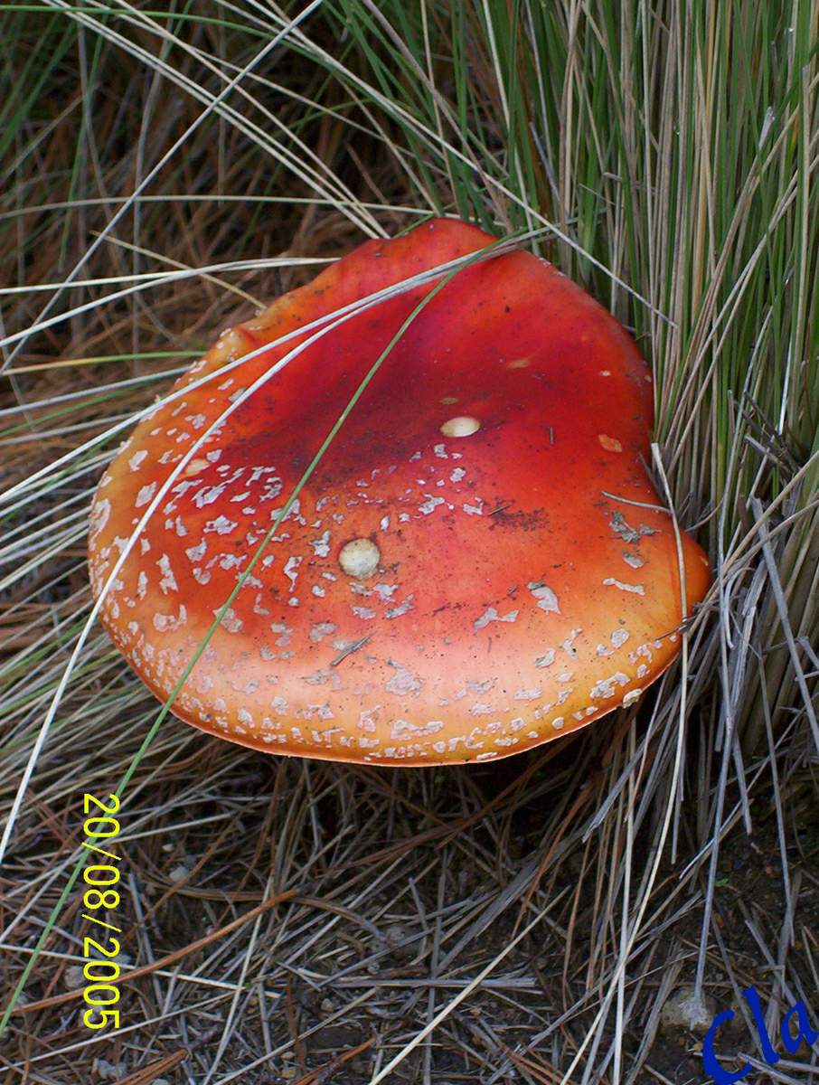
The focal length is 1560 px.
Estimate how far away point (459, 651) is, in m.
0.414
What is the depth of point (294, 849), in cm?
51.8
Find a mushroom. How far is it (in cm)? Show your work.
Location: (401, 520)
Endpoints: (102, 607), (649, 450)
Span in pixels = sqrt((649 - 102)^2 + (607 - 450)^2) = 569 px
True span: about 16.0 cm
Depth = focal length * true span / span in pixels = 1560 * 16.0 / 569 = 43.9 cm
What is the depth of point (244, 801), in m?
0.546
